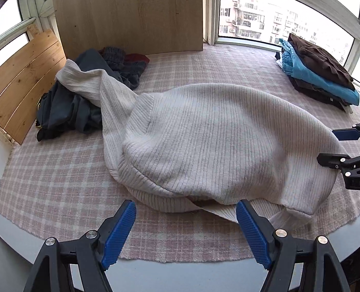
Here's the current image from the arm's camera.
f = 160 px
* **the cream ribbed knit sweater at pixel <214, 138> camera range:** 7 in
* **measured depth of the pink-and-white checked cloth at pixel <59, 176>:** 9 in
* **real distance the spot at pixel <98, 109> to the cream ribbed knit sweater at pixel <214, 138>:** 9 in
* **camera range to the spot at pixel <132, 185>:** 7 in
* **measured depth of the spot at pixel <98, 109>:** 11 in
* **depth to the white bench at pixel <162, 280>:** 5 in
* **the spot at pixel <166, 166> observed depth:** 7 in
* **the spot at pixel <236, 133> z distance from camera:** 7 in
